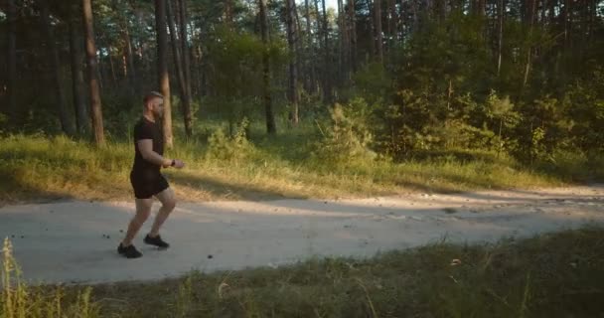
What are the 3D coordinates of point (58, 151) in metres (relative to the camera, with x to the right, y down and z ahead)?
(-5.92, -0.18, 10.85)

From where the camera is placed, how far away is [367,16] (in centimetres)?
4050

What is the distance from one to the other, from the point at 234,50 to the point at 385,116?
20.6ft

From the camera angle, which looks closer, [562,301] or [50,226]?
[562,301]

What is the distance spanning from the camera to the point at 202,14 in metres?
45.0

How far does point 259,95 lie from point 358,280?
13.5m

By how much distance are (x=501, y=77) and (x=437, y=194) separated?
6.92 metres

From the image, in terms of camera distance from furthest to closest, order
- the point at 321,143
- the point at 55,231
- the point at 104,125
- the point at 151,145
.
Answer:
the point at 104,125 → the point at 321,143 → the point at 55,231 → the point at 151,145

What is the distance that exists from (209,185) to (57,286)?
5097 mm

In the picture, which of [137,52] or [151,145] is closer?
[151,145]

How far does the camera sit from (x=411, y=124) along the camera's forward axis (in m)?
13.7

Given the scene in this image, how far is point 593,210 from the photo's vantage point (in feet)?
25.6

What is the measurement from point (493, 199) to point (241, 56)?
10356mm

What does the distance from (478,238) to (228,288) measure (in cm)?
366

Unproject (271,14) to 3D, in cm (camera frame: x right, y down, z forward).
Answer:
(-333, -1588, 4909)

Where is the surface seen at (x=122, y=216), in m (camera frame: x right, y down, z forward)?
(-2.99, 0.95, 7.46)

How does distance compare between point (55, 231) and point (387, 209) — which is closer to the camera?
point (55, 231)

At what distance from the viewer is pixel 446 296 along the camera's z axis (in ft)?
12.3

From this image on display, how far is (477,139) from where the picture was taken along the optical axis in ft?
46.5

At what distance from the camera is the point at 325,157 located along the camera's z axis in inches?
491

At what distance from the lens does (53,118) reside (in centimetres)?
2211

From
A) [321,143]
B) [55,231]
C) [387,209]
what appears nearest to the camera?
[55,231]

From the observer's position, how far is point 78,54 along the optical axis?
17.4m
